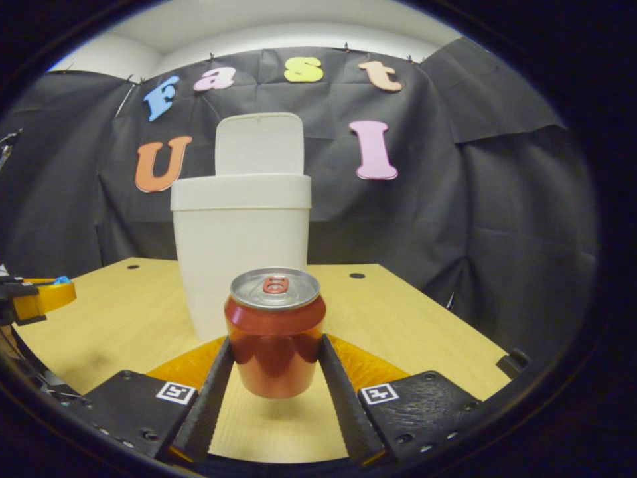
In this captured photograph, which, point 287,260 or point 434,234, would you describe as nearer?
point 287,260

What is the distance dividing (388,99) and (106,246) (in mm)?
1611

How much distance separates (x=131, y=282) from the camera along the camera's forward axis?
1.515 ft

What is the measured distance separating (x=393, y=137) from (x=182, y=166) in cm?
90.0

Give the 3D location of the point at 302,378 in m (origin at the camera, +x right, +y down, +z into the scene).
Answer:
(-0.006, 0.108, 0.115)

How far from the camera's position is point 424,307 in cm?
45.7

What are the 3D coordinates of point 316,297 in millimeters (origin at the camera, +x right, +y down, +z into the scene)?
(0, 37, 116)

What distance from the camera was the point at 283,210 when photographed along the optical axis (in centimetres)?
25.1

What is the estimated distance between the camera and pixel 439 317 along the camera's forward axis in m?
0.404

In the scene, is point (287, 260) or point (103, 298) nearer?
point (287, 260)

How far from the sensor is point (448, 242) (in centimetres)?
78.6

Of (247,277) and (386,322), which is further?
(386,322)

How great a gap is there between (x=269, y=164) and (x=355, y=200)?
443 millimetres

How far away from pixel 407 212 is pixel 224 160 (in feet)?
2.279

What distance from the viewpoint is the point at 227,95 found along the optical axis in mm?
710

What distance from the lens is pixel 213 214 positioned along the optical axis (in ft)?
0.789

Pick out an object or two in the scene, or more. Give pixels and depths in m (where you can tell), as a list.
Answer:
- pop can (275, 330): 0.096 m
- blue paper (62, 280)
- counter (418, 319): 0.405 m
- garbage bin (241, 259): 0.260 m

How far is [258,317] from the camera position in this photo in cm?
9.8
